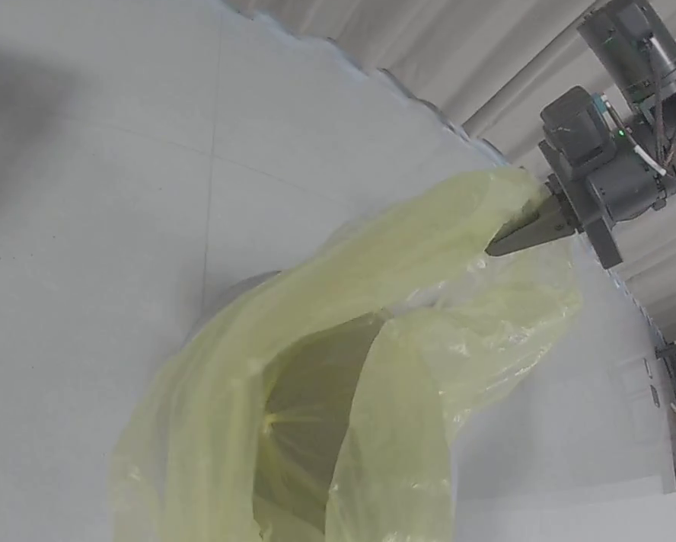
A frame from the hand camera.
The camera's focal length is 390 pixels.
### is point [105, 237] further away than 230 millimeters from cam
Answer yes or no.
yes

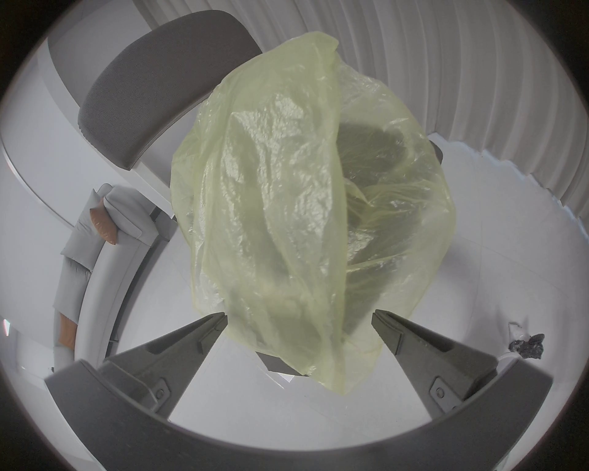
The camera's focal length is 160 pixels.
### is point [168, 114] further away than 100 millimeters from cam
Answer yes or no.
yes

